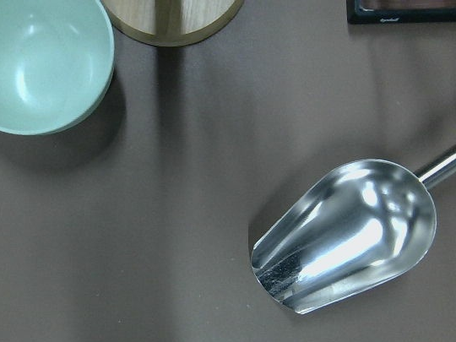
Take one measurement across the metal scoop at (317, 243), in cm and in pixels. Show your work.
Physical size ≈ 15.1 cm
Endpoints: (254, 272), (429, 194)
Size in the image = sqrt((429 - 254)^2 + (272 - 194)^2) = 192 px
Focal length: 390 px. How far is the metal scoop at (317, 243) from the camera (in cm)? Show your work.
Distance = focal length * physical size / size in the image = 390 * 15.1 / 192 = 30.7 cm
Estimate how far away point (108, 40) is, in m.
0.307
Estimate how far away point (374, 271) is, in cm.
31.7
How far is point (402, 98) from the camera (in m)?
0.349
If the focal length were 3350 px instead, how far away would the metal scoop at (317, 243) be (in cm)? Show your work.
Distance = focal length * physical size / size in the image = 3350 * 15.1 / 192 = 263.5 cm
